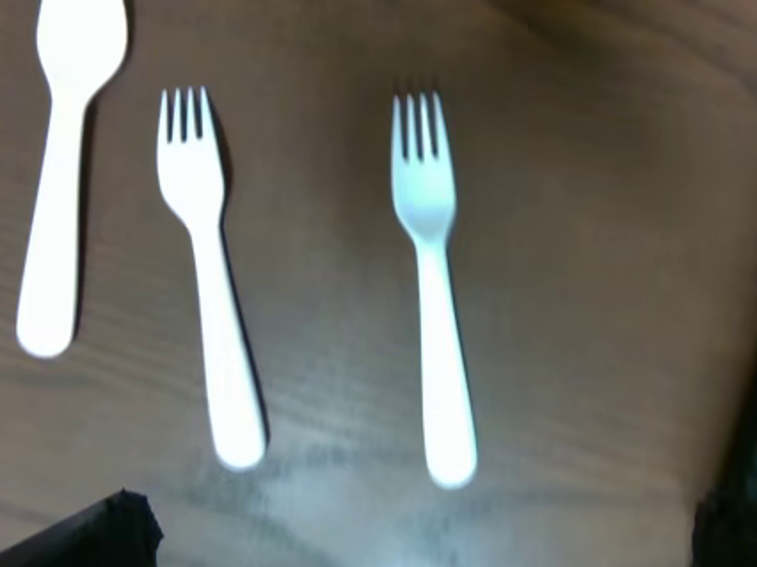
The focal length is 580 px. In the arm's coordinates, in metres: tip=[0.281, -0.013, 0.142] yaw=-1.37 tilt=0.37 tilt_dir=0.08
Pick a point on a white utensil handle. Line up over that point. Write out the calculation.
White utensil handle: pixel (446, 411)
Where the gripper would land: (400, 366)
Error right in the picture ~ 0.020 m
Error up in the picture ~ -0.019 m
Picture right, in the arm's axes = (cos(yaw), sin(yaw)) = (cos(-1.37), sin(-1.37)) = (0.199, -0.980)
Picture up, in the arm's axes = (-sin(yaw), cos(yaw)) = (0.980, 0.199)
Move = error right * picture right + error up * picture up = 0.020 * (0.199, -0.980) + (-0.019) * (0.980, 0.199) = (-0.015, -0.023) m
Goal = tip + move = (0.281, -0.013) + (-0.015, -0.023) = (0.266, -0.036) m
Distance to move = sqrt((-0.015)**2 + (-0.023)**2) = 0.027 m
Lined up before moving (within 0.02 m)? 0.027 >= 0.02, so no
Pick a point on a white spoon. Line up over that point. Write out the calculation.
White spoon: pixel (80, 36)
Where the gripper would land: (400, 366)
Error right in the picture ~ -0.127 m
Error up in the picture ~ 0.132 m
Picture right, in the arm's axes = (cos(yaw), sin(yaw)) = (cos(-1.37), sin(-1.37)) = (0.199, -0.980)
Picture up, in the arm's axes = (-sin(yaw), cos(yaw)) = (0.980, 0.199)
Move = error right * picture right + error up * picture up = -0.127 * (0.199, -0.980) + 0.132 * (0.980, 0.199) = (0.104, 0.151) m
Goal = tip + move = (0.281, -0.013) + (0.104, 0.151) = (0.385, 0.138) m
Distance to move = sqrt(0.104**2 + 0.151**2) = 0.183 m
Lined up before moving (within 0.02 m)? 0.183 >= 0.02, so no
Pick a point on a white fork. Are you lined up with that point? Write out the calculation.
White fork: pixel (191, 176)
Where the gripper would land: (400, 366)
Error right in the picture ~ -0.085 m
Error up in the picture ~ 0.078 m
Picture right, in the arm's axes = (cos(yaw), sin(yaw)) = (cos(-1.37), sin(-1.37)) = (0.199, -0.980)
Picture up, in the arm's axes = (-sin(yaw), cos(yaw)) = (0.980, 0.199)
Move = error right * picture right + error up * picture up = -0.085 * (0.199, -0.980) + 0.078 * (0.980, 0.199) = (0.060, 0.099) m
Goal = tip + move = (0.281, -0.013) + (0.060, 0.099) = (0.341, 0.086) m
Distance to move = sqrt(0.060**2 + 0.099**2) = 0.116 m
Lined up (within 0.02 m)? 0.116 >= 0.02, so no
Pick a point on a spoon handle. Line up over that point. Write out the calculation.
Spoon handle: pixel (48, 290)
Where the gripper would land: (400, 366)
Error right in the picture ~ -0.147 m
Error up in the picture ~ 0.032 m
Picture right, in the arm's axes = (cos(yaw), sin(yaw)) = (cos(-1.37), sin(-1.37)) = (0.199, -0.980)
Picture up, in the arm's axes = (-sin(yaw), cos(yaw)) = (0.980, 0.199)
Move = error right * picture right + error up * picture up = -0.147 * (0.199, -0.980) + 0.032 * (0.980, 0.199) = (0.002, 0.150) m
Goal = tip + move = (0.281, -0.013) + (0.002, 0.150) = (0.283, 0.137) m
Distance to move = sqrt(0.002**2 + 0.150**2) = 0.150 m
Lined up before moving (within 0.02 m)? 0.150 >= 0.02, so no
